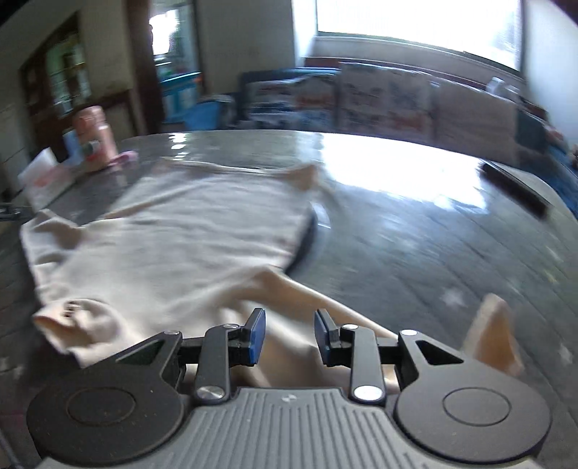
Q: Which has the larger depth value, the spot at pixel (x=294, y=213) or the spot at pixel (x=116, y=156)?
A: the spot at pixel (x=116, y=156)
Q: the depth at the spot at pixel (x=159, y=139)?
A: 23.4in
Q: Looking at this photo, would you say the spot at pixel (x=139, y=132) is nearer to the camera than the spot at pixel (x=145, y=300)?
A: no
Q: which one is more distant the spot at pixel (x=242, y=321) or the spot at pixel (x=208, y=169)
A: the spot at pixel (x=208, y=169)
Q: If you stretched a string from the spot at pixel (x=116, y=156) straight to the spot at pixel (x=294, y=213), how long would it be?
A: 18.8in
